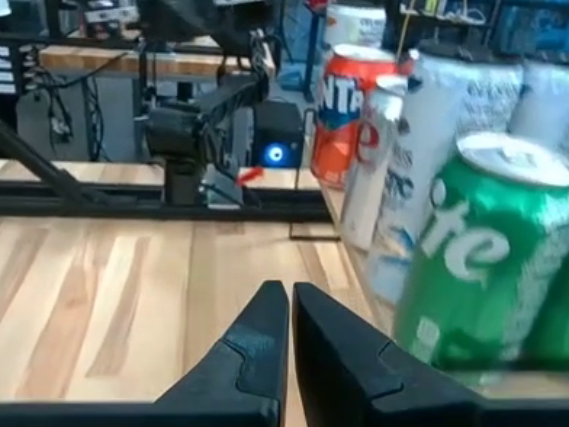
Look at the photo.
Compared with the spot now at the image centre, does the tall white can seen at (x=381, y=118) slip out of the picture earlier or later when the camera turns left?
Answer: earlier
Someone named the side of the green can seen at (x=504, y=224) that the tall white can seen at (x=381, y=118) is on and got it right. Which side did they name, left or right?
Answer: left
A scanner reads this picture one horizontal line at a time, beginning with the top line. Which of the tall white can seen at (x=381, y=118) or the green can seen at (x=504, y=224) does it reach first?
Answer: the tall white can
